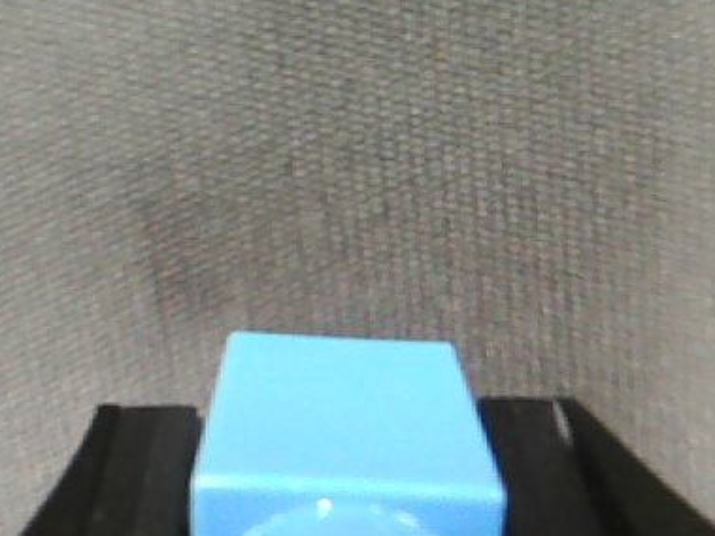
### Find the depth of pixel (x=538, y=467). Report lengths in metres. Leave out the unit.
0.097

### Find the depth of pixel (x=55, y=110). Report lengths in metres. Leave out the unit.
0.153

### Find the depth of pixel (x=327, y=265). Report lengths in metres. Leave out the unit.
0.161

